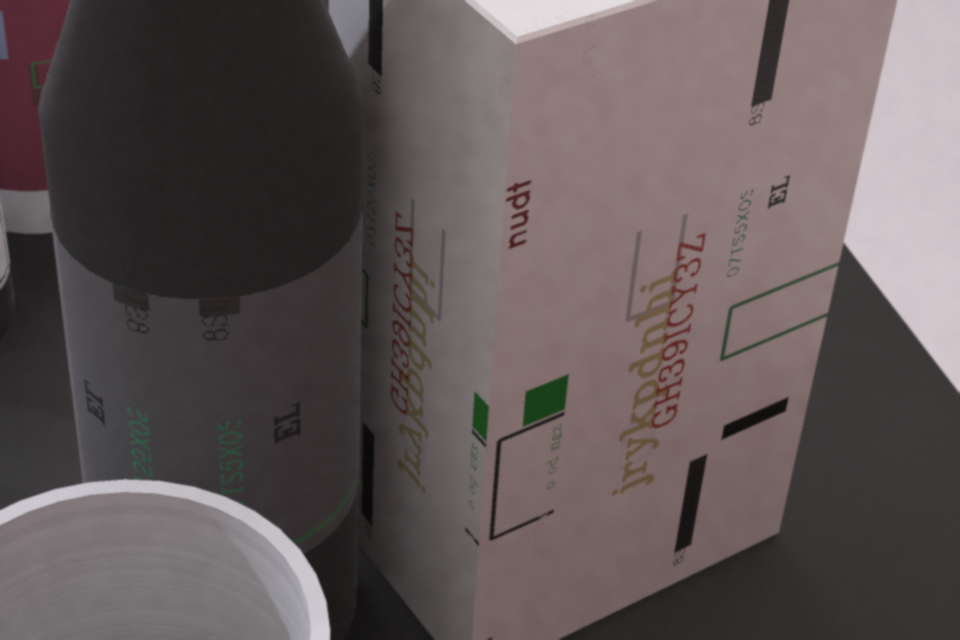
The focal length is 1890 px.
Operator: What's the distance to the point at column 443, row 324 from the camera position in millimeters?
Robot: 375 millimeters
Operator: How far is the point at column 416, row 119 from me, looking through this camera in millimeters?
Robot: 356 millimeters
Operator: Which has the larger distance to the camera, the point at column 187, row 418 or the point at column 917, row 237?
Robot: The point at column 917, row 237
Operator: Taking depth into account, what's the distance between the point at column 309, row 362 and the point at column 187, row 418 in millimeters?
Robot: 26 millimeters
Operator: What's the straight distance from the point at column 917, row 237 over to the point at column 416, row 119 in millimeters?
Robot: 1837 millimeters
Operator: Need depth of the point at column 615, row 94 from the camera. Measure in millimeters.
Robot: 337 millimeters
